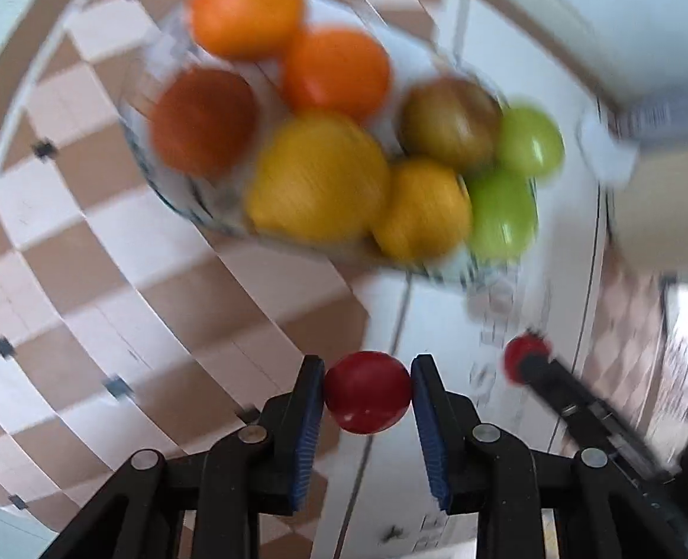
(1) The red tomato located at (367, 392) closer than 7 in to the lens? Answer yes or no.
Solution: yes
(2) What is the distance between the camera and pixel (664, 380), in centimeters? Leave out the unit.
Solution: 47.1
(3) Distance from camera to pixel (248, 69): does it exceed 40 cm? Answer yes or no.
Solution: no
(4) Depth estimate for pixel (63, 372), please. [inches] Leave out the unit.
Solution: 6.3
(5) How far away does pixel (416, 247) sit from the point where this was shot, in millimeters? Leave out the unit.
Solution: 183
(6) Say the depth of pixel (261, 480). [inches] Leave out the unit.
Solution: 2.7
